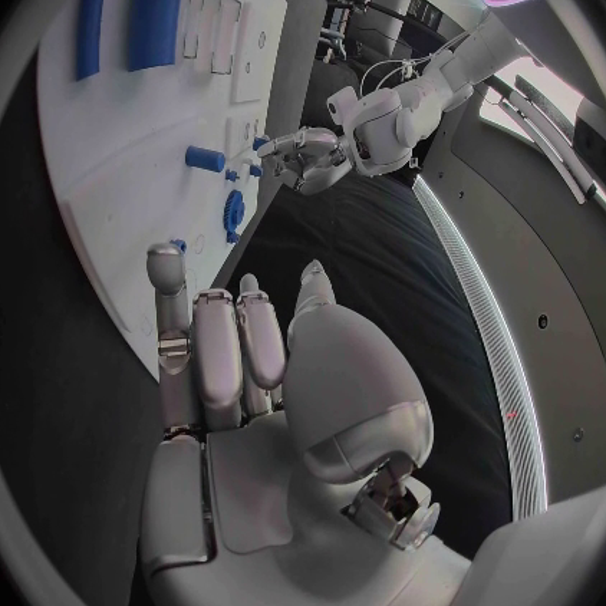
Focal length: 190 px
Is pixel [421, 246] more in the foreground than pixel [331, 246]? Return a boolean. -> False
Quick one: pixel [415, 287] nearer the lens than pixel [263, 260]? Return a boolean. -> False
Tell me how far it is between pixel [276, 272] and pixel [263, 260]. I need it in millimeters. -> 84 mm.
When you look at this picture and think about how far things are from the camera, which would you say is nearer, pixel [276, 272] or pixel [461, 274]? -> Pixel [276, 272].
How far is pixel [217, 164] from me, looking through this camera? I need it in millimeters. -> 144 mm.
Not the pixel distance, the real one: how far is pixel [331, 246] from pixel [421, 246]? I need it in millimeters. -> 1050 mm.
